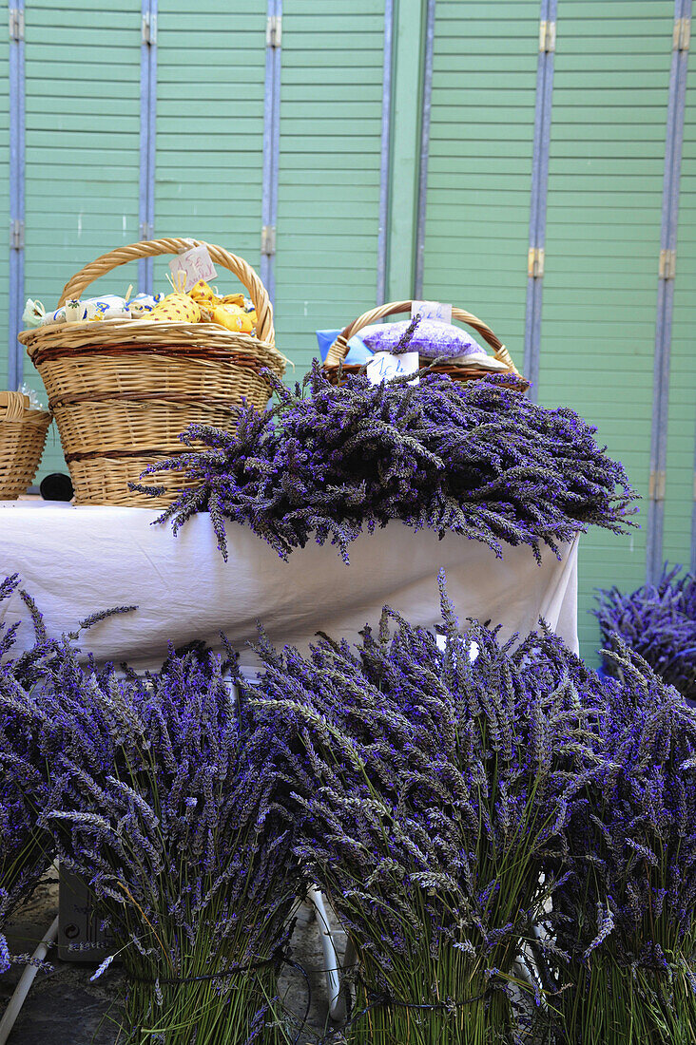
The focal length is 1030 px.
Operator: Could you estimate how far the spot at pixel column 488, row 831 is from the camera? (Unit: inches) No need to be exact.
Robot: 44
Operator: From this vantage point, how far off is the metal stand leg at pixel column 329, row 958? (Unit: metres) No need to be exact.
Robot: 1.55
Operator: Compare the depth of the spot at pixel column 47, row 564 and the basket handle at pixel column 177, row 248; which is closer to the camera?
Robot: spot at pixel column 47, row 564
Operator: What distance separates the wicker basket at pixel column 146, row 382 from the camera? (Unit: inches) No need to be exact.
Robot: 58
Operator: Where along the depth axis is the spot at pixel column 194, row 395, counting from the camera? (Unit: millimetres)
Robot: 1490
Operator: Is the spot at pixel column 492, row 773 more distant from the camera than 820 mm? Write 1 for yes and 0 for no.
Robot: 1
